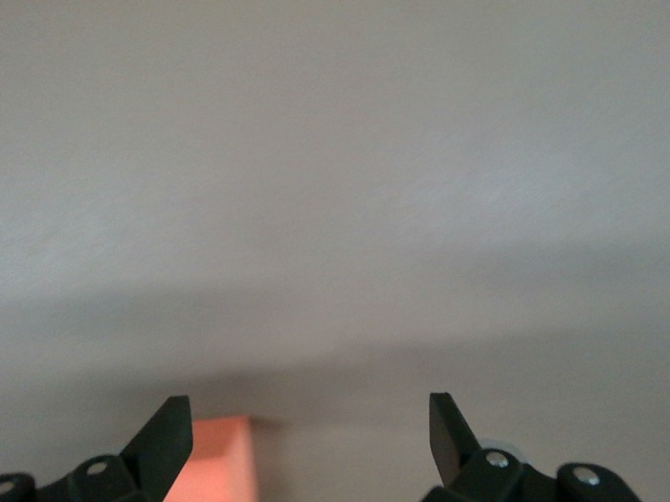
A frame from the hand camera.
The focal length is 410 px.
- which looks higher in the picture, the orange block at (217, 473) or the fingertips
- The fingertips.
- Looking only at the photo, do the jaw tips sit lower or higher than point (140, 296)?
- Lower.
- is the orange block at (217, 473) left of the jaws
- Yes.
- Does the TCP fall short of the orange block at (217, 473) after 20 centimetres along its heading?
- No.
